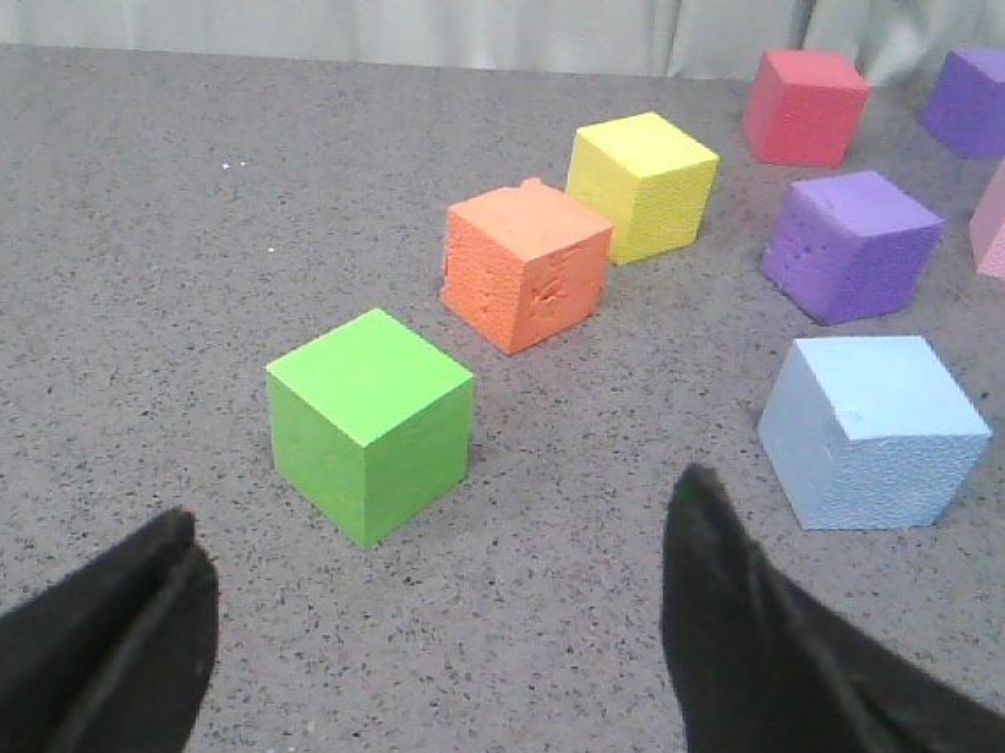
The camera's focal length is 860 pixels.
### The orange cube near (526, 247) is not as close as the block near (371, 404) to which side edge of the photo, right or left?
Left.

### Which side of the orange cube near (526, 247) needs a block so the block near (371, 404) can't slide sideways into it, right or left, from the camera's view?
Left.

